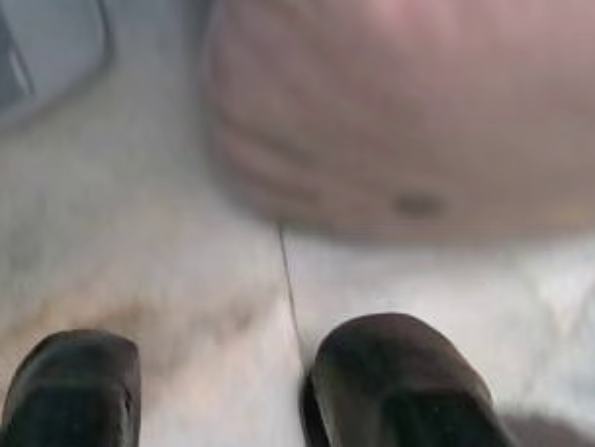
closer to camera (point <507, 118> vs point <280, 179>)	Point <507, 118>.
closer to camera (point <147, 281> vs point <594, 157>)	Point <594, 157>.
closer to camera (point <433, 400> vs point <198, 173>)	Point <433, 400>.
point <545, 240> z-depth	0.638 metres.
